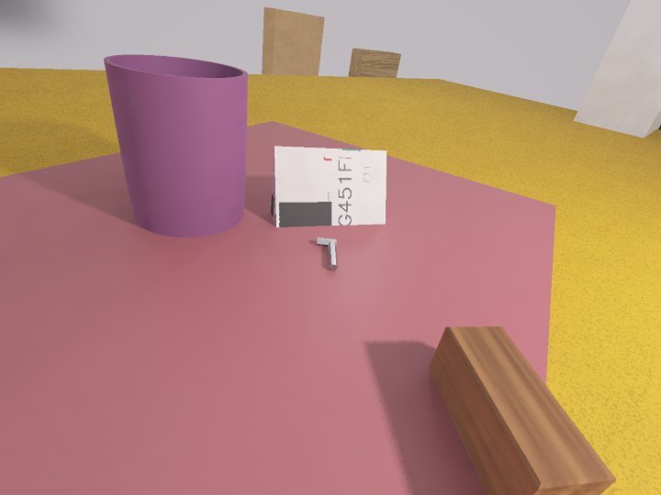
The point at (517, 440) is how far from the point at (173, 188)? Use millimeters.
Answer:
229
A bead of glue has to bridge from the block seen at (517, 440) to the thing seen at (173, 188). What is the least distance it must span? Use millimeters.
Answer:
174
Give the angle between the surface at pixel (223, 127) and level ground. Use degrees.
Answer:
90
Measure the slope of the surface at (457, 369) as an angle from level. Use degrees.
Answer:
90
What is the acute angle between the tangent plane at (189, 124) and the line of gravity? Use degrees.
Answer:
0
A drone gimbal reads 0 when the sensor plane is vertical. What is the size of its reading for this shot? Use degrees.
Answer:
32
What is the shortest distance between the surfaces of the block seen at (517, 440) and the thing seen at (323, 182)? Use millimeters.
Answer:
153
